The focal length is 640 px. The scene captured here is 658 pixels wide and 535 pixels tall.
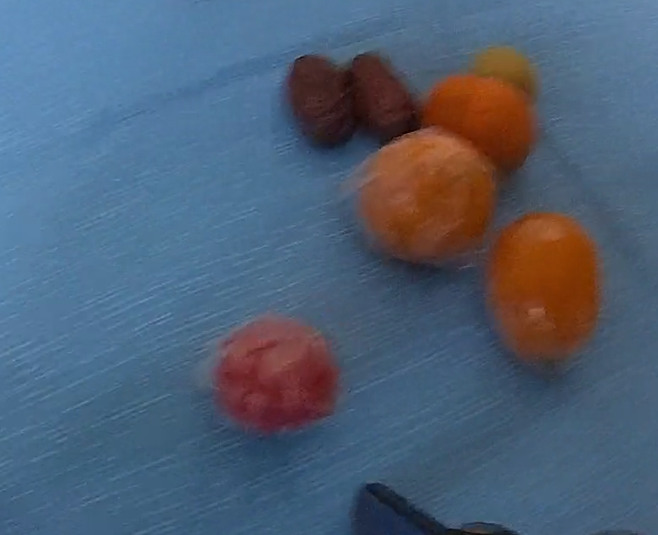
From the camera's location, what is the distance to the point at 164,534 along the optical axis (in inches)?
6.00

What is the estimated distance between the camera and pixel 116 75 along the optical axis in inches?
8.71

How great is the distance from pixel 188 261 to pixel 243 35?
10.0cm

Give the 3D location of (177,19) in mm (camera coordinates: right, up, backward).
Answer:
(-56, 101, -235)

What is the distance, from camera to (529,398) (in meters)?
0.178

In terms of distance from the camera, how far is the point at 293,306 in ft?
0.607

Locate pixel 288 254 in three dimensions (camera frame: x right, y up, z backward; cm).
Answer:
(-1.2, 0.4, -19.3)

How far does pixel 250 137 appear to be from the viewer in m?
0.211

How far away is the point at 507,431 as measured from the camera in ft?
0.568

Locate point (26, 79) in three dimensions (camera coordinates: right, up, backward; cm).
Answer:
(-11.3, 7.7, -21.9)

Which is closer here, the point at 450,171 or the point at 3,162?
the point at 450,171

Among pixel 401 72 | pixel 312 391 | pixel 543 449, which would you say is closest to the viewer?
pixel 312 391

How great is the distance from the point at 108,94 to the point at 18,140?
37 millimetres

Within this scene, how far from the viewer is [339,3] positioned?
0.804ft

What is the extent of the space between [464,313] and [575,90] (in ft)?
0.375

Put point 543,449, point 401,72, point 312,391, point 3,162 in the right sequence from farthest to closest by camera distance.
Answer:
point 401,72
point 3,162
point 543,449
point 312,391

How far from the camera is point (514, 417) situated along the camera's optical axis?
17.5cm

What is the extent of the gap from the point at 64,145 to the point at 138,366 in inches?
3.45

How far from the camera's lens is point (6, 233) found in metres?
0.189

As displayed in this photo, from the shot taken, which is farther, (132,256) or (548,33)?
(548,33)

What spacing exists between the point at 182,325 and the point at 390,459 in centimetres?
7.1

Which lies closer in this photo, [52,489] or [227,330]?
[52,489]

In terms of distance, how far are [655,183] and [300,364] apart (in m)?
0.161
